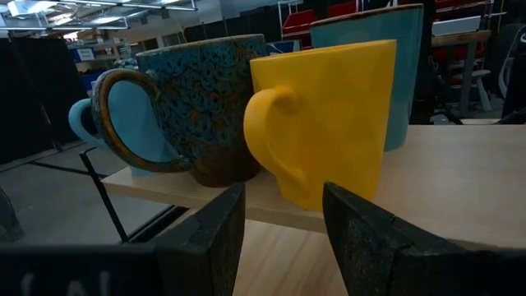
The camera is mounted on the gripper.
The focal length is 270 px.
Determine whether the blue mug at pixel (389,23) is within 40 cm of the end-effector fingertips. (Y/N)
Y
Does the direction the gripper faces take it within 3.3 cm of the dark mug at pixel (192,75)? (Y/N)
N
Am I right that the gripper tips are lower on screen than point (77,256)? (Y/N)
N.
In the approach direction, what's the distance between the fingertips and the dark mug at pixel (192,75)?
Around 85 mm forward.
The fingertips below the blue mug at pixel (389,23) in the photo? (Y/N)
Y.
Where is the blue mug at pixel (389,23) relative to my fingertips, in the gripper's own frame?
Go 83 mm right, 77 mm up and 123 mm forward.
